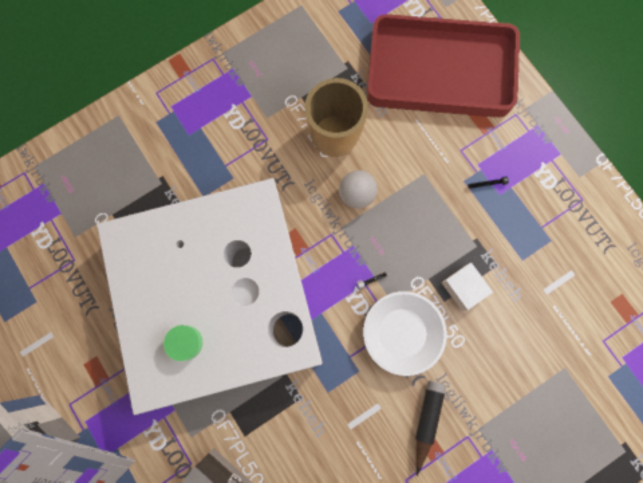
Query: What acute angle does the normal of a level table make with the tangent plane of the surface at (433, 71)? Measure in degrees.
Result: 90
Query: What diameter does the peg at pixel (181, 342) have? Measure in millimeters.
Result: 32
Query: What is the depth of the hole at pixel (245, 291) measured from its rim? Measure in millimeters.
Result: 11
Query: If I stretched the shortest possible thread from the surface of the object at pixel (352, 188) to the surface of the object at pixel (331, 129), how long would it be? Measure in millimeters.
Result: 24
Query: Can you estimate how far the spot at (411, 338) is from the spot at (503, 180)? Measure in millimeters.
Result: 194
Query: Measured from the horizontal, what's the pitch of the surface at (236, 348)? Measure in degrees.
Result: 0
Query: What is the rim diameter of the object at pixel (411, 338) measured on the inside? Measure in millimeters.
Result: 77
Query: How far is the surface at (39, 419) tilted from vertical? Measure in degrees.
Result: 0
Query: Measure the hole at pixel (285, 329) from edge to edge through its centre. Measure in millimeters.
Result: 34
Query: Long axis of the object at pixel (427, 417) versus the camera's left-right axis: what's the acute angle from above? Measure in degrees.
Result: 75
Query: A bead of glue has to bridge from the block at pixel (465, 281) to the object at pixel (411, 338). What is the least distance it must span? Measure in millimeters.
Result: 24
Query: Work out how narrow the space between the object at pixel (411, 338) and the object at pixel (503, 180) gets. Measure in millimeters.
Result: 130
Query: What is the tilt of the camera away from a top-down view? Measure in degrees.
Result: 11
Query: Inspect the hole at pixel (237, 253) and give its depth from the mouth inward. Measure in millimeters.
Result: 51
